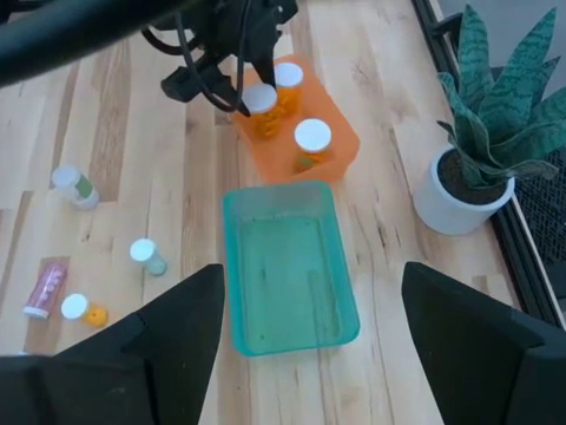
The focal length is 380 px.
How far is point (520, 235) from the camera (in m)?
0.469
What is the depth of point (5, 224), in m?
0.497
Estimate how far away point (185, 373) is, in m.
0.077
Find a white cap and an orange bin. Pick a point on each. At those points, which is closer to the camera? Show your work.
White cap: pixel (313, 135), depth ≈ 47.4 cm
Orange bin: pixel (274, 151), depth ≈ 54.3 cm
Comparison: 47.4 < 54.3
Answer: white cap
